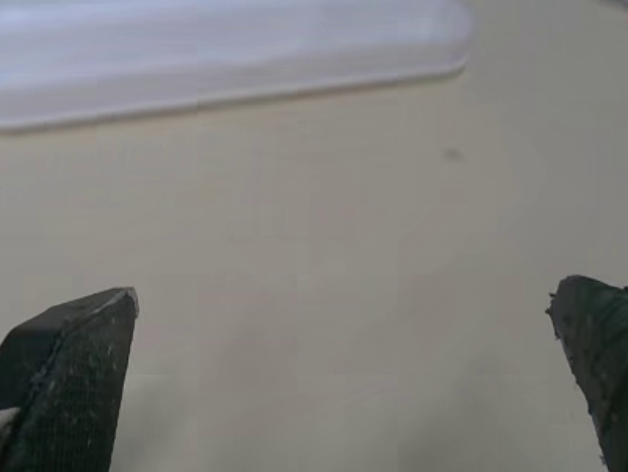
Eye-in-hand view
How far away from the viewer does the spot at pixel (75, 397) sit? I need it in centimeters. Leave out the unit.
7.3
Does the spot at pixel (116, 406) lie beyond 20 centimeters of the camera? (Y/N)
N
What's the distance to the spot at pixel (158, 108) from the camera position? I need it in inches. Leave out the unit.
8.2
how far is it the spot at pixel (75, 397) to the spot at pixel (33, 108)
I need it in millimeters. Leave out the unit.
154
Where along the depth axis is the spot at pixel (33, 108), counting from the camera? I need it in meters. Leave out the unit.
0.199
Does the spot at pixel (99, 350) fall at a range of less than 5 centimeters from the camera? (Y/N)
N
